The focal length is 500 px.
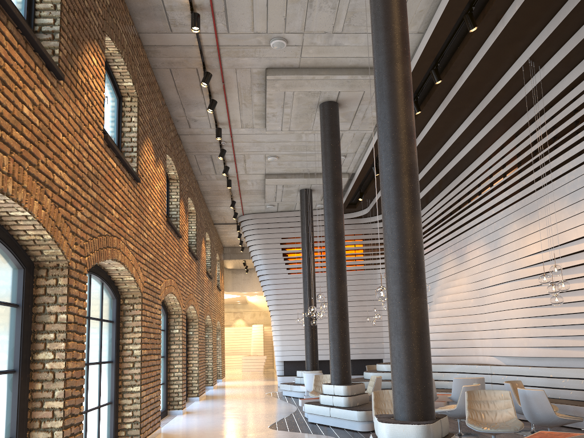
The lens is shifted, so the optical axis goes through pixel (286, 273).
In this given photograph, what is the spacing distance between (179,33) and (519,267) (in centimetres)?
710

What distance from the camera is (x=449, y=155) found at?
37.6 feet

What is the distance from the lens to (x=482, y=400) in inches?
259

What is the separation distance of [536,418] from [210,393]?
11.0 m

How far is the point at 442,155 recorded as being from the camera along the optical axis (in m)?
11.4

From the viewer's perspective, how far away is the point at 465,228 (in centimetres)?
1170

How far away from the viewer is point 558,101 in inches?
323

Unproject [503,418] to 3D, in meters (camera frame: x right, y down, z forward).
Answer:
(2.75, 1.84, 6.38)

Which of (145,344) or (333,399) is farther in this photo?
(333,399)

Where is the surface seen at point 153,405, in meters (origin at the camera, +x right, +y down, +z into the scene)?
(-2.13, 2.13, 8.10)

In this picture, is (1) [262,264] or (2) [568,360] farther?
(1) [262,264]

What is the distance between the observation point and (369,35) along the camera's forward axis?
7816 millimetres

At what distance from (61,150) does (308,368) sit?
10.6 m

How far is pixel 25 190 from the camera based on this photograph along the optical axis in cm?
388

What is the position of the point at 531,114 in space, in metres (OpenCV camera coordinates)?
(4.29, -2.77, 8.77)

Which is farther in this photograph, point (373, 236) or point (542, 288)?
point (373, 236)

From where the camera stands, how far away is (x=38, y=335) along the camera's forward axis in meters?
4.57

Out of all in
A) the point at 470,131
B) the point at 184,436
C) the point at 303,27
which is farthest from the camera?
the point at 470,131

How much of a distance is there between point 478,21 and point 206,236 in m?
11.8

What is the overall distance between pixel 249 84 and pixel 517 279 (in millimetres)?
6198

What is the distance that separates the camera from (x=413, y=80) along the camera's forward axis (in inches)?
346

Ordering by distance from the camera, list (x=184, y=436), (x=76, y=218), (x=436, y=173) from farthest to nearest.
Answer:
(x=436, y=173) → (x=184, y=436) → (x=76, y=218)

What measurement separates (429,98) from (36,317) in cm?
794
